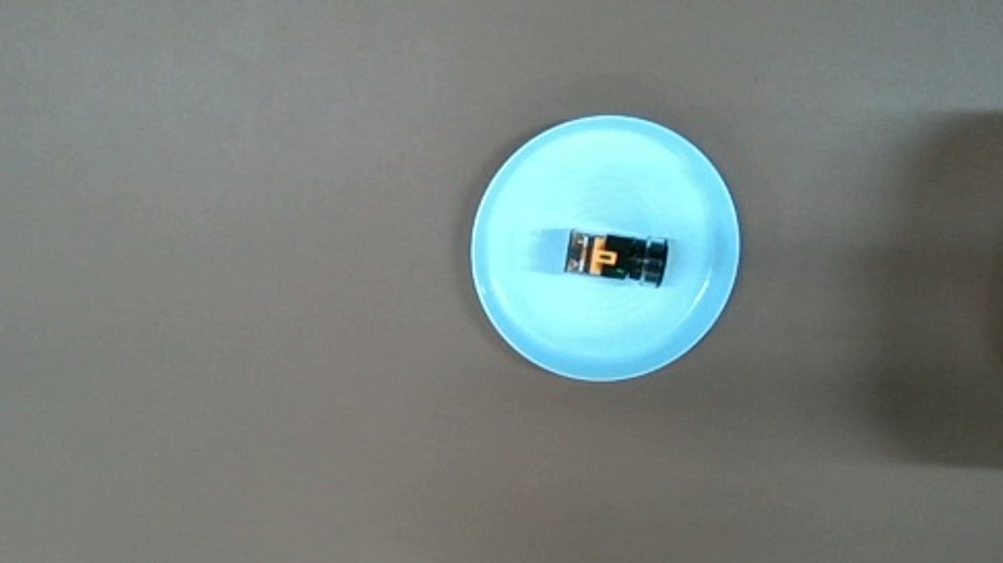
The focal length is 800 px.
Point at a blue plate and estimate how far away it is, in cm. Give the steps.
Position in the image: (620, 176)
Opposite edges: (510, 343), (700, 153)
Apparent span = √((700 − 510)² + (343 − 153)²) = 269 px
Actual span ≈ 18.5 cm
Distance from the camera = focal length × actual span ÷ apparent span = 800 × 18.5 ÷ 269 = 55.0 cm
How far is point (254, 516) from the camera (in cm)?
62.8
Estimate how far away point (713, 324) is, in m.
0.56
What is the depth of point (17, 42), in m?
0.56
